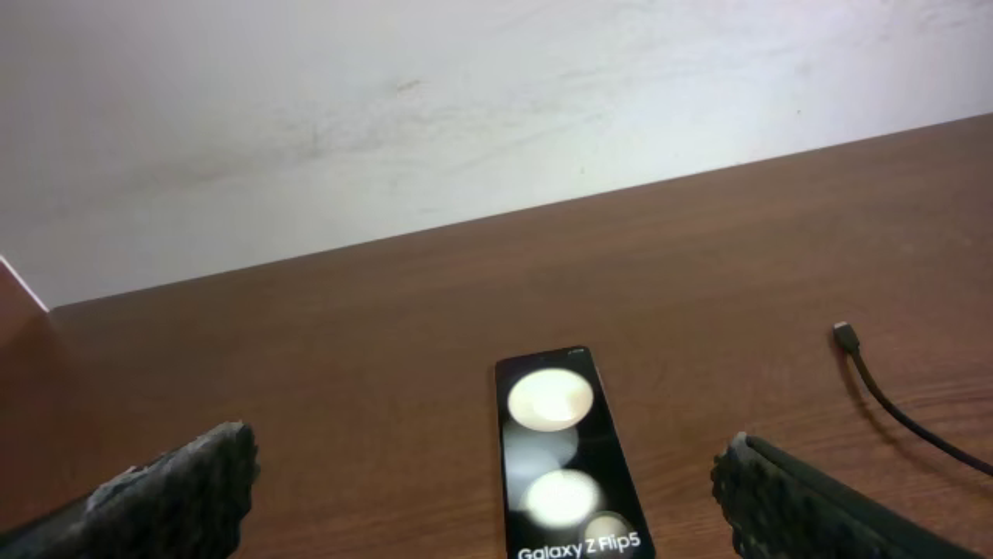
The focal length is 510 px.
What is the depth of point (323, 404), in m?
0.39
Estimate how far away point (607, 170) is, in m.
0.61
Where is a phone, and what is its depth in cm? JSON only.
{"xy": [574, 517], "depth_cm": 25.9}
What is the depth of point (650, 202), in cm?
57.6
